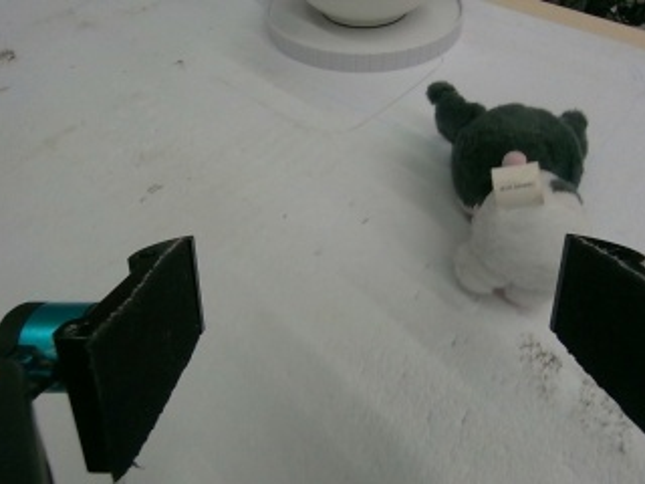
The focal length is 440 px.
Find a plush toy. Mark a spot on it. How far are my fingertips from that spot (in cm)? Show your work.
Where the fingertips would meet: at (364, 275), depth ≈ 11.2 cm
Plush toy: at (512, 190), depth ≈ 17.1 cm
Ahead = object depth - fingertip depth = 17.1 - 11.2 = 5.9 cm
Right of the fingertips ≈ 6.3 cm
Down from the fingertips ≈ -2.9 cm
Distance = √(ahead² + right² + down²) = √(5.9² + 6.3² + (-2.9)²) = 9.1 cm
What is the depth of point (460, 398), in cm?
17.9
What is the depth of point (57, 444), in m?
0.17
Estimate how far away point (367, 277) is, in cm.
21.7
